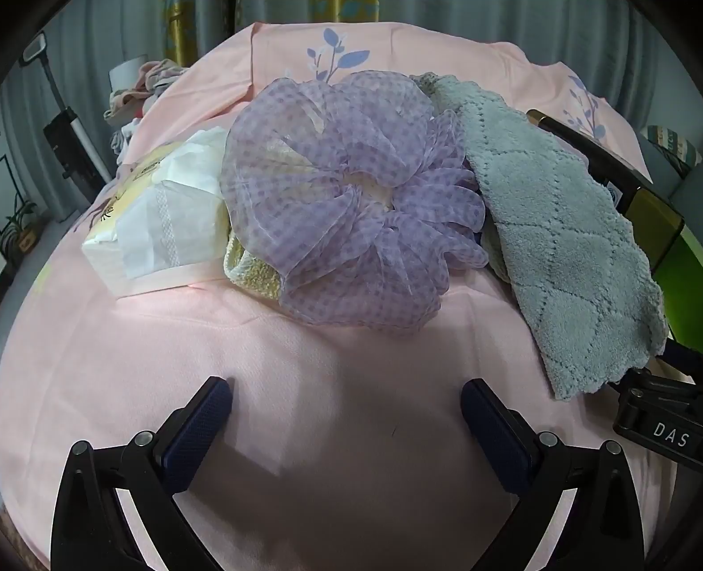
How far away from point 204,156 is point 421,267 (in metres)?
0.129

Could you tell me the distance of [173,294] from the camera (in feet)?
0.433

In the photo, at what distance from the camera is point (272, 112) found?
7.8 centimetres

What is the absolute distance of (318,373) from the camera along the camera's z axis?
107mm

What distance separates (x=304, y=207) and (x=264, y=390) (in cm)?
7.2

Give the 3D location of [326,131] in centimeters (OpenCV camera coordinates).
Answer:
(-0.9, -5.5, 8.6)

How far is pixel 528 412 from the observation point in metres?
0.094

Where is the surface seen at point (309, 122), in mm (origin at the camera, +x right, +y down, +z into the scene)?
(-14, -58, 84)

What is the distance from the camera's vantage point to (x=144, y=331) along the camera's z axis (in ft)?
0.375

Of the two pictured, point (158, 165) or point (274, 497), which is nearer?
point (274, 497)

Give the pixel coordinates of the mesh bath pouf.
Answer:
[350, 197]

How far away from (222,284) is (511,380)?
0.154 meters

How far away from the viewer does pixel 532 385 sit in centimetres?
10.2

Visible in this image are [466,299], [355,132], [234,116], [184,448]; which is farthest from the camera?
[234,116]

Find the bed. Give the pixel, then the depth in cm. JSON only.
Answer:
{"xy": [305, 375], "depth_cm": 10.7}

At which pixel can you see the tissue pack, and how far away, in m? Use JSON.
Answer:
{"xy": [158, 219], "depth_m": 0.087}

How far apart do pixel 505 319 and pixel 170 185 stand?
0.177 meters

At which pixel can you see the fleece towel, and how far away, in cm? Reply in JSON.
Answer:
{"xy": [567, 246], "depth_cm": 9.1}

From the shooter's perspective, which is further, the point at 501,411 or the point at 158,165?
the point at 158,165

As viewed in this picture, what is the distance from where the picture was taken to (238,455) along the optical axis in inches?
3.26

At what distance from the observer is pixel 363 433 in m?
0.091
